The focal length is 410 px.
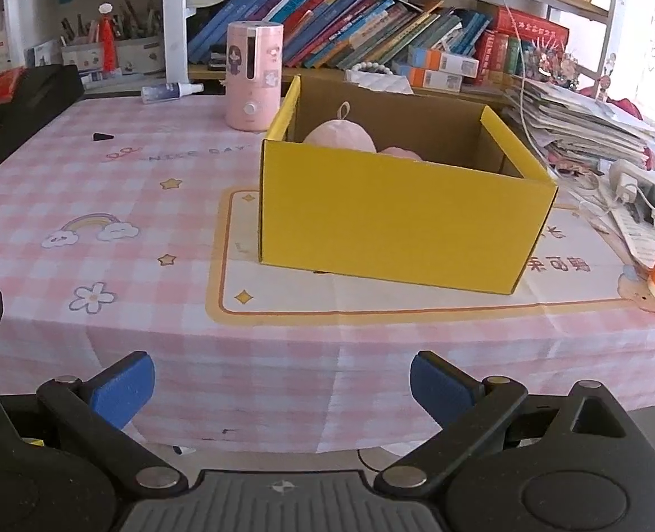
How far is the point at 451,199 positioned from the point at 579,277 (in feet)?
0.734

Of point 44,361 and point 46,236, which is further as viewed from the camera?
point 46,236

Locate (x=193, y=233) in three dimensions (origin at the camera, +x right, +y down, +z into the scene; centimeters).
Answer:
(-12.9, -3.1, 39.1)

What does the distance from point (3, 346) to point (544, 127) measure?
83.3 centimetres

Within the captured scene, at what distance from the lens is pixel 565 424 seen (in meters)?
0.070

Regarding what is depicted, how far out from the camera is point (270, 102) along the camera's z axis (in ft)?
1.929

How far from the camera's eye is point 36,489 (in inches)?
1.73

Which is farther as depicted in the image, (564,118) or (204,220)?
(564,118)

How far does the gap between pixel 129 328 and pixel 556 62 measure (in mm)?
984

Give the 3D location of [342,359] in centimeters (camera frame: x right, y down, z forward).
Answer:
(1.2, 7.2, 32.0)

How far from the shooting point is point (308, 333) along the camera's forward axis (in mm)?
314

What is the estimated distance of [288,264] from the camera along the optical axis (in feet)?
1.196

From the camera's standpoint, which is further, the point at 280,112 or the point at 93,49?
the point at 93,49

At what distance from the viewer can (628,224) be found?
522mm

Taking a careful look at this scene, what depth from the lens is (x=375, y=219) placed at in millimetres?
329

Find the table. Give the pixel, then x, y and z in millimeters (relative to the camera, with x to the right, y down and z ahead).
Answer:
(160, 242), at (-157, -22, 375)

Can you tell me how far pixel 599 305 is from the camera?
0.382 metres

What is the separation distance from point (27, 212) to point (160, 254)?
0.640 feet
